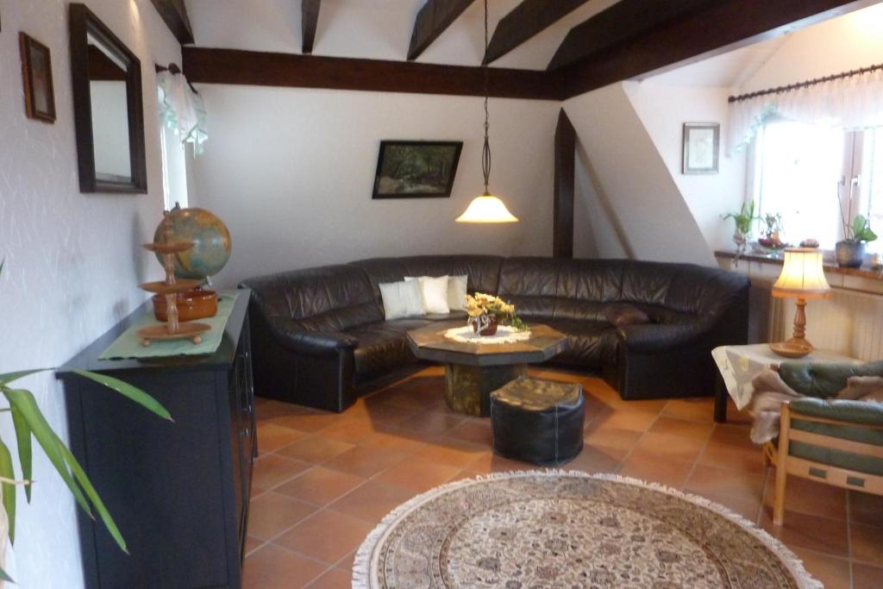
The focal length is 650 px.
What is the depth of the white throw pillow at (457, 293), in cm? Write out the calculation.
Opposite edges: (457, 275), (456, 311)
True size ≈ 33.3 cm
Size in pixels = √((457 - 456)² + (311 - 275)²) = 36 px
Distance = focal length · true size / size in pixels = 650 · 33.3 / 36 = 601.2 cm
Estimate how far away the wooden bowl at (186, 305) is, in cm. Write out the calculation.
Opposite edges: (153, 309), (218, 300)
True size ≈ 29.1 cm
Size in pixels = √((218 - 153)² + (309 - 300)²) = 66 px
Distance = focal length · true size / size in pixels = 650 · 29.1 / 66 = 286.6 cm
